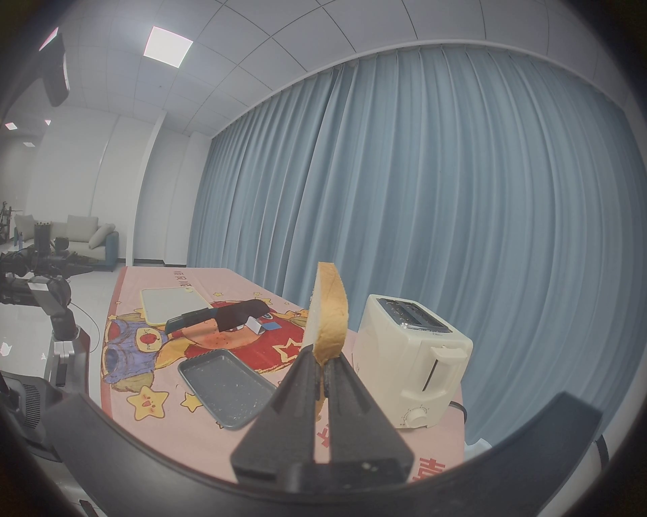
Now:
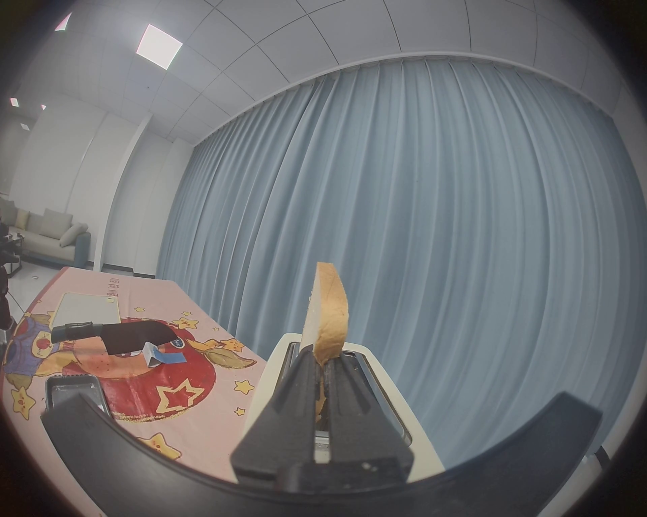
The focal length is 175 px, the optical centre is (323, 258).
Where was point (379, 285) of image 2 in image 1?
[411, 262]
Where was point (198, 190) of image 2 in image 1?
[224, 181]
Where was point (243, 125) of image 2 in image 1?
[262, 115]
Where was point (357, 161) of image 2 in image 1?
[387, 153]
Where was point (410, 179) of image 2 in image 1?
[435, 171]
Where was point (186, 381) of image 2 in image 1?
[290, 339]
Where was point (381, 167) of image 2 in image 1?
[408, 159]
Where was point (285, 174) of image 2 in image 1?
[318, 164]
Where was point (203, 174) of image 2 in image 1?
[227, 165]
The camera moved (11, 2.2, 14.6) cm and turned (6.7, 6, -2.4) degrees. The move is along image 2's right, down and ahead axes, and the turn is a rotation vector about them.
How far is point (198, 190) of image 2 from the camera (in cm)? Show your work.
In image 1: (224, 181)
Lens distortion: too large to triangulate
Estimated depth ~ 191.7 cm
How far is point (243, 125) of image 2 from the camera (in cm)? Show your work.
In image 1: (262, 115)
Lens distortion: too large to triangulate
Estimated depth ~ 167.8 cm
